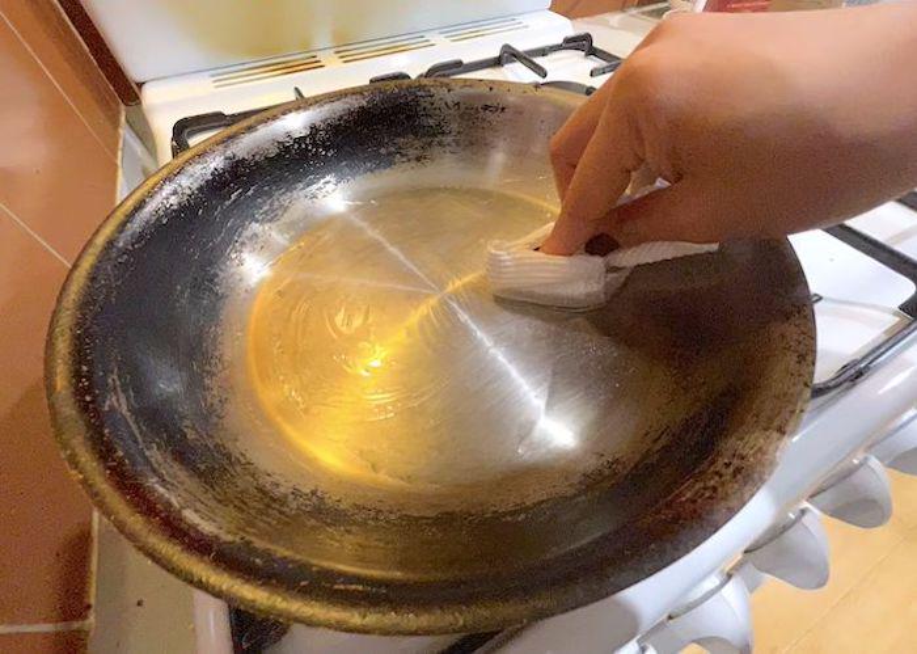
Any idea how far the white paper towel wad near (570,270) is from the carbon steel wok near (404,374)? I need it in centimeters. No need to be exact.
9cm.
The white paper towel wad — depth? I need it in centimeters. No need to be exact.
39cm.
How far off is the carbon steel wok near (404,374) from whoever took this picture? I need it in centimeters. No need to be exact.
39cm.
I'm wondering whether the carbon steel wok near (404,374) is less wide than 50cm.
Yes.
